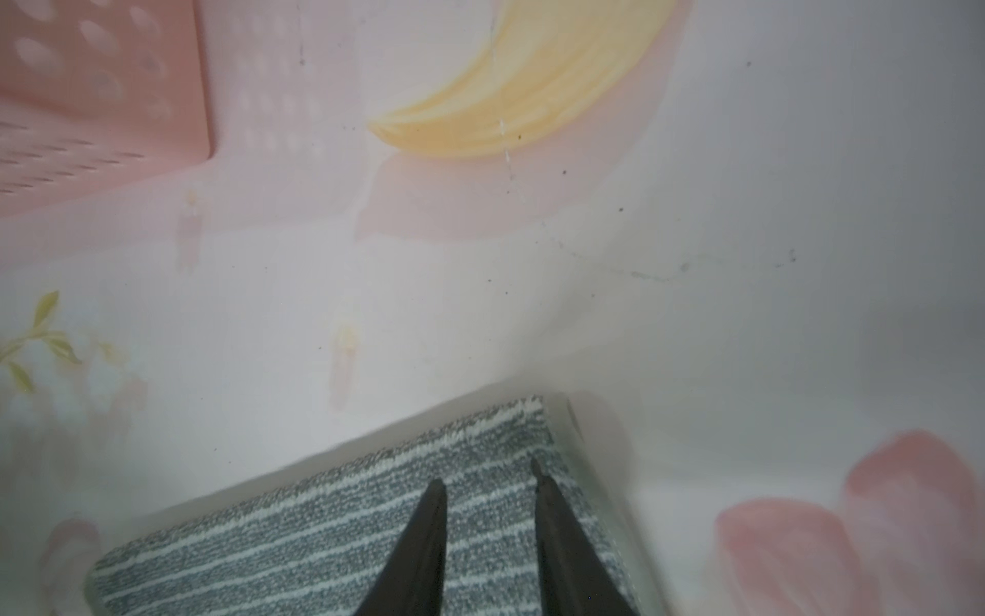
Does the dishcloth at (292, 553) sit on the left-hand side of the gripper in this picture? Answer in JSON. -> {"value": true}
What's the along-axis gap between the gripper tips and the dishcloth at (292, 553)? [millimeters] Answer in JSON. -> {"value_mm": 30}
